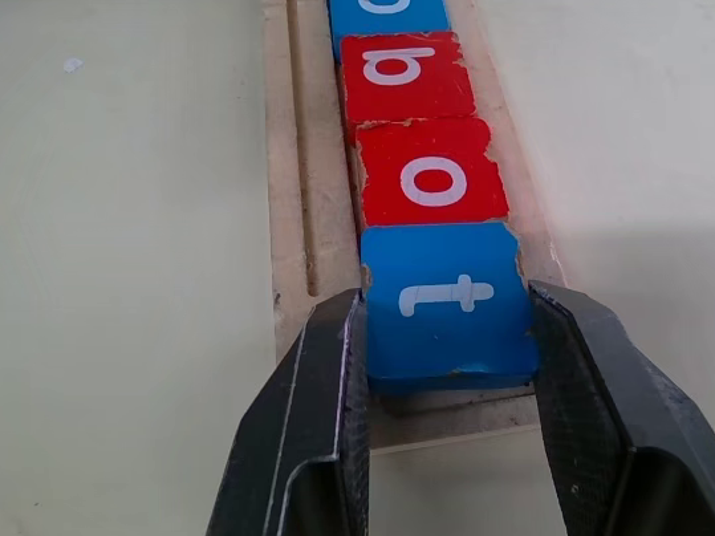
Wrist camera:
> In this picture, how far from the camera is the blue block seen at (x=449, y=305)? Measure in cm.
Somewhere near 9cm.
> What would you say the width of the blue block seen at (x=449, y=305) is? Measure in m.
Maybe 0.03m.
